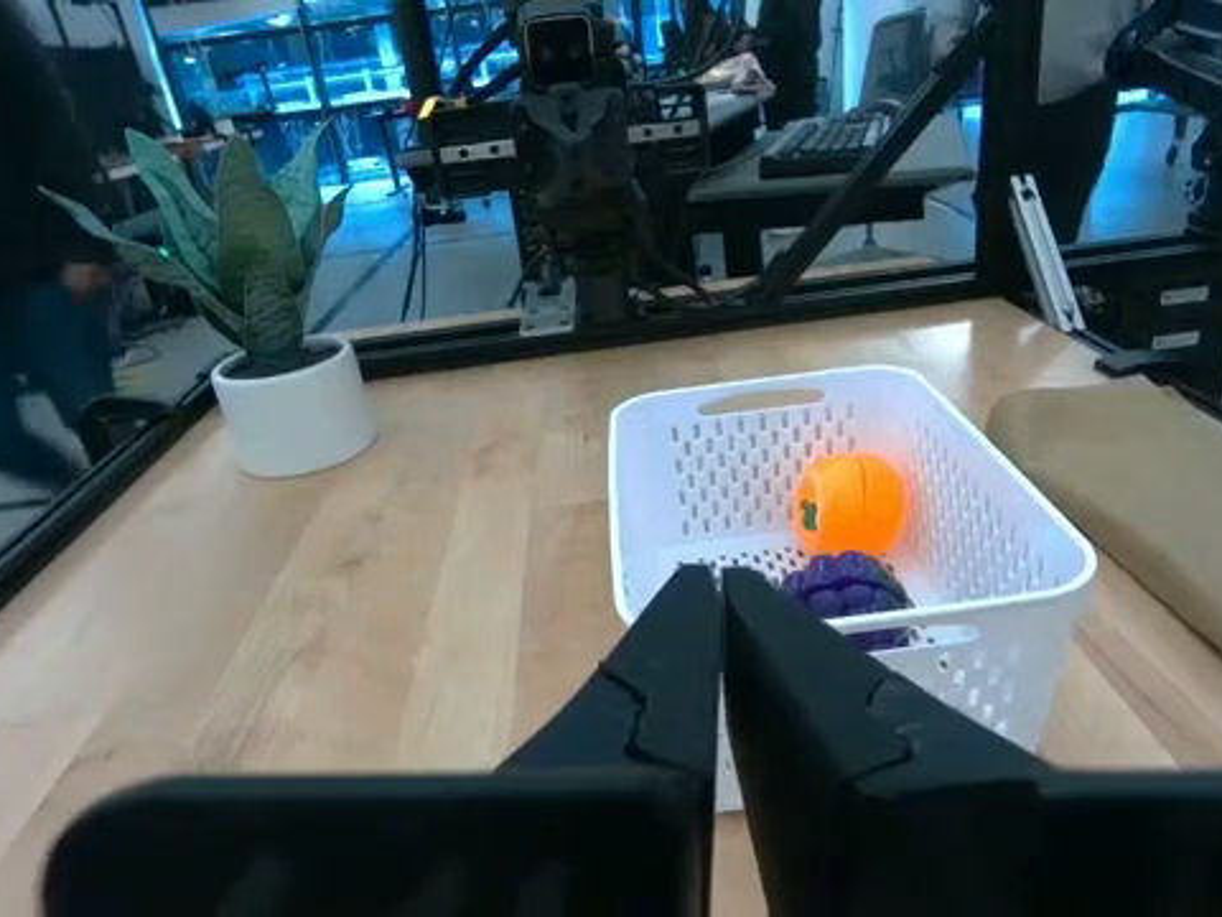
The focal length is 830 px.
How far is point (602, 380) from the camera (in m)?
0.678
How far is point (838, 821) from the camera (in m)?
0.063
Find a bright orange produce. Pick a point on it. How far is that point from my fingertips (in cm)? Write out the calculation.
Where the fingertips would meet: pixel (724, 611), depth ≈ 11.0 cm
Bright orange produce: pixel (854, 487), depth ≈ 38.3 cm
Forward = object depth - fingertip depth = 38.3 - 11.0 = 27.3 cm
Right of the fingertips ≈ 8.5 cm
Down from the fingertips ≈ -0.9 cm
Total distance = sqrt(forward^2 + right^2 + down^2) = sqrt(27.3^2 + 8.5^2 + (-0.9)^2) = 28.6 cm
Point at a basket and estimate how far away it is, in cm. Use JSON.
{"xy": [711, 447], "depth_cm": 41.5}
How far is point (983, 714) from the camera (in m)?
0.264
